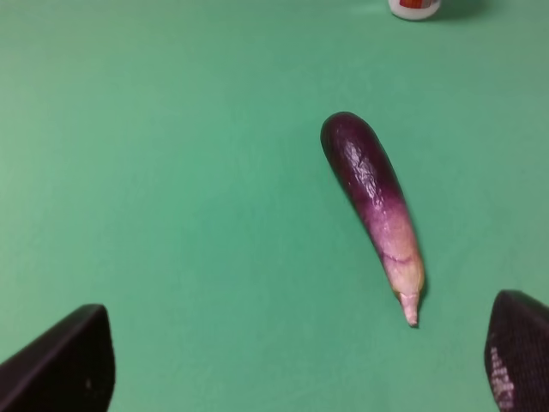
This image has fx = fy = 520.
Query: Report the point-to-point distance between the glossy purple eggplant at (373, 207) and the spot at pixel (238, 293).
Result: 9.9 cm
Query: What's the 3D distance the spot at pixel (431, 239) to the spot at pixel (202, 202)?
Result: 15.7 cm
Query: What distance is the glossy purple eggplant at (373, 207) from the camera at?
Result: 32.0 cm
